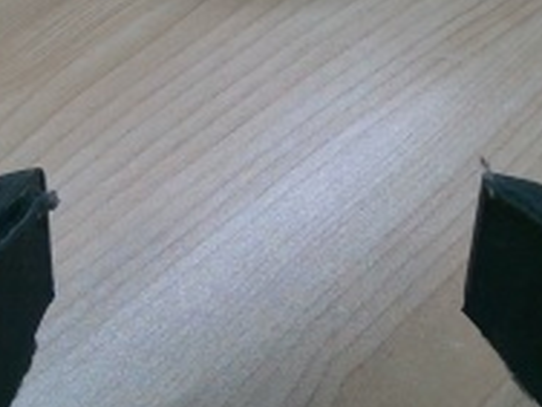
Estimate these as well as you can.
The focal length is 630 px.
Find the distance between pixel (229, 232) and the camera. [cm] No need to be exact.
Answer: That's 15cm.
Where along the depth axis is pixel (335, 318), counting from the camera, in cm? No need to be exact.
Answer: It's 14cm away.
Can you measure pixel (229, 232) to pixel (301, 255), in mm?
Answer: Around 18mm, point to point.
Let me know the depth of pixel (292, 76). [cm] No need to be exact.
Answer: Pixel (292, 76) sits about 18cm away.
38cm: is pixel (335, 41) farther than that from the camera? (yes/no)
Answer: no
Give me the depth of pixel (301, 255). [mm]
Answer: 148mm.
